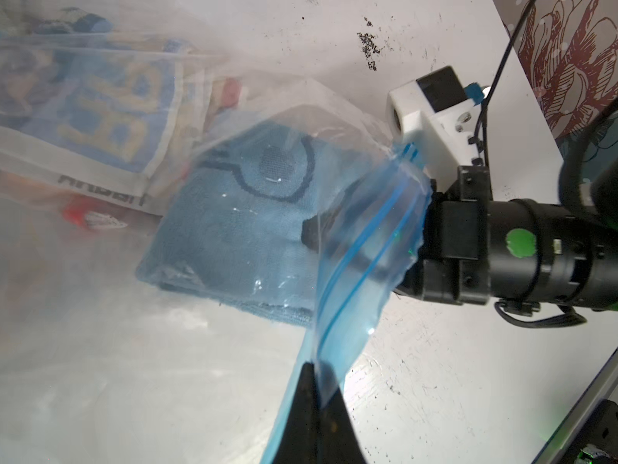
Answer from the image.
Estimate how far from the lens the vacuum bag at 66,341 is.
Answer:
18.2 centimetres
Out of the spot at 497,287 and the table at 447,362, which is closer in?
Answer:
The spot at 497,287
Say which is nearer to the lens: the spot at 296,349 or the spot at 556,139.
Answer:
The spot at 296,349
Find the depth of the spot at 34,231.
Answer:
18.5 centimetres
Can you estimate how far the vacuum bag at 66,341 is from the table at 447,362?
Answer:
33.3 centimetres
